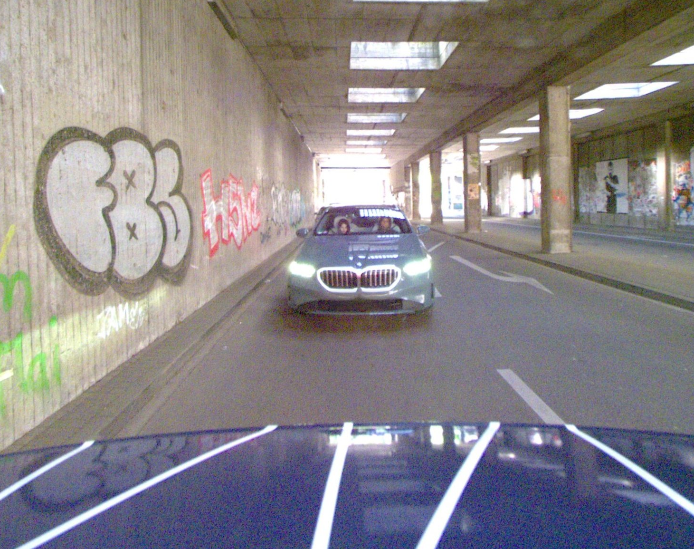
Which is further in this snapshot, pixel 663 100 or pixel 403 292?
pixel 663 100

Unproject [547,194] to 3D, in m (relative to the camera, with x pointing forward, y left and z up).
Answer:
(10.42, -4.89, 1.97)

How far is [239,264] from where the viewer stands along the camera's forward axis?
8762mm

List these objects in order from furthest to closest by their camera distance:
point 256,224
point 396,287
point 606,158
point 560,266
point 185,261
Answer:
point 606,158 → point 256,224 → point 560,266 → point 185,261 → point 396,287

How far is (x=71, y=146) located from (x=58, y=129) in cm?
17

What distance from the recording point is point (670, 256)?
1150cm

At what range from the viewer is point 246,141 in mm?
9169

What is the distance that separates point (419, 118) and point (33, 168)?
604 inches

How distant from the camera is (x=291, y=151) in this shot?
17.1 m

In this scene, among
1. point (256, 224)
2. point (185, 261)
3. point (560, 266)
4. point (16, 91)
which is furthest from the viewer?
point (256, 224)

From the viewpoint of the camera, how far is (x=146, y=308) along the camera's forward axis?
4646 mm

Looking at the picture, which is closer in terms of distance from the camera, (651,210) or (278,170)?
(278,170)

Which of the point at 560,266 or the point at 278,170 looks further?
the point at 278,170

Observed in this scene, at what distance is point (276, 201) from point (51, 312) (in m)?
10.5

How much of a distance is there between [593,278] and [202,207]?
23.0ft

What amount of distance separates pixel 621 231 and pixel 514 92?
429 inches

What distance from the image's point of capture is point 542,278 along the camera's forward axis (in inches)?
348

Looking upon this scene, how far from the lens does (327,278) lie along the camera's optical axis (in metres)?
5.16

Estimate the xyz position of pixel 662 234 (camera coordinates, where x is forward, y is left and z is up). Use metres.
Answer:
(17.31, -12.65, 1.67)

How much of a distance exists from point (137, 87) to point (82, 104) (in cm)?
107

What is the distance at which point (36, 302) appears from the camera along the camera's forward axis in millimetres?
3051

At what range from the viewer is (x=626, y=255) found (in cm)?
1183

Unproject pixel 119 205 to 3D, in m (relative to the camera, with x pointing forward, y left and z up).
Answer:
(4.04, 2.15, 0.66)
